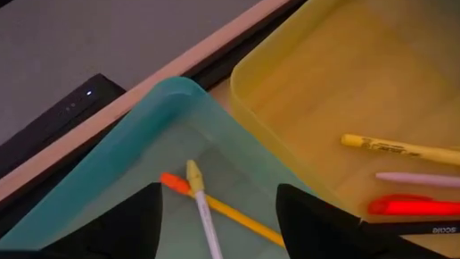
- How far to go forward till I'm level with the yellow bin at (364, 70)? A rough figure will do.
- 158 millimeters
- Please tell me if, in the camera image, the end effector must shift up or down to be aimed at the yellow bin.
- up
- so is the yellow bin left of the tool tip or what
- no
